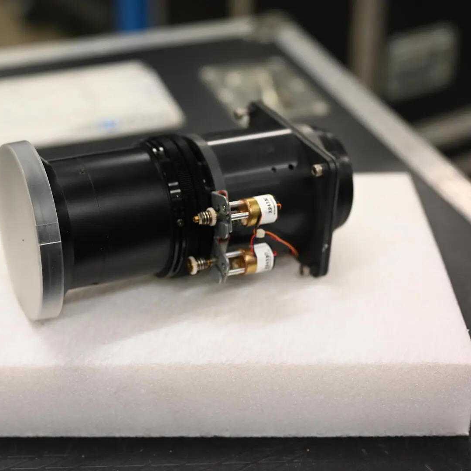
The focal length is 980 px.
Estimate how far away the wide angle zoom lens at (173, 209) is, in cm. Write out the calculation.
Endpoints: (0, 234), (352, 178)
Actual span ~ 30.2 cm
Span in pixels = sqrt((352 - 0)**2 + (234 - 178)**2) = 356 px
Depth = focal length * actual span / span in pixels = 980 * 30.2 / 356 = 83.1 cm
